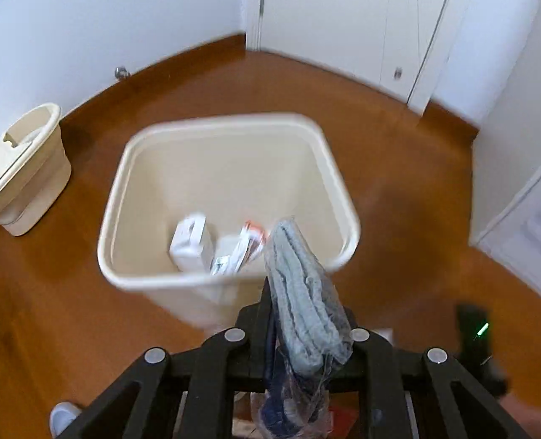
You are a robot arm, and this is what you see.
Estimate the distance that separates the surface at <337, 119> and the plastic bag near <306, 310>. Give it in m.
Around 0.816 metres.
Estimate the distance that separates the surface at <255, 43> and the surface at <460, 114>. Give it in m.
Around 1.023 metres.
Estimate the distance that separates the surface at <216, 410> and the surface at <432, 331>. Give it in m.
Around 0.520 metres.
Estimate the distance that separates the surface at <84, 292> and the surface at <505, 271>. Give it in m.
Around 1.035 metres.
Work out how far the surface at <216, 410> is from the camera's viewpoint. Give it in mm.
Around 49 millimetres.
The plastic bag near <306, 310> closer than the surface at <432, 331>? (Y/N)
Y.
